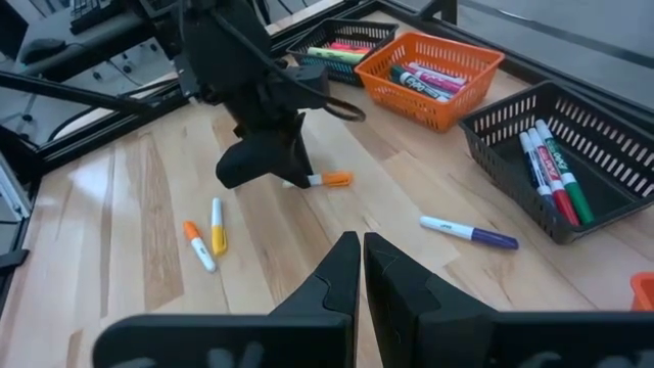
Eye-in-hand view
* **nearer to lens (the point at (633, 230) / the point at (423, 98)):** the point at (633, 230)
